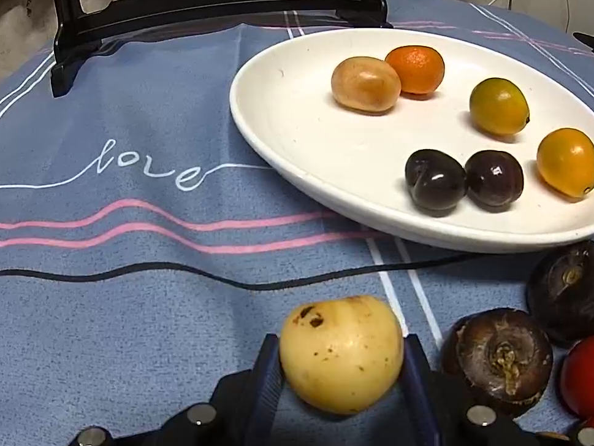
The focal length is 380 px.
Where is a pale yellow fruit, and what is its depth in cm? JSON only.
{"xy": [341, 352], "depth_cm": 9.8}
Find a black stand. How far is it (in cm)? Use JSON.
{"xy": [358, 0], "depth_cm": 36.6}
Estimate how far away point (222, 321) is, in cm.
12.9
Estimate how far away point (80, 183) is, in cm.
17.1
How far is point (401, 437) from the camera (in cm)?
11.3
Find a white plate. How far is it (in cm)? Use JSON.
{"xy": [341, 156], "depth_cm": 20.4}
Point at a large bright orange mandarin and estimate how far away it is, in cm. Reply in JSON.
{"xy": [419, 67], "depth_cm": 23.9}
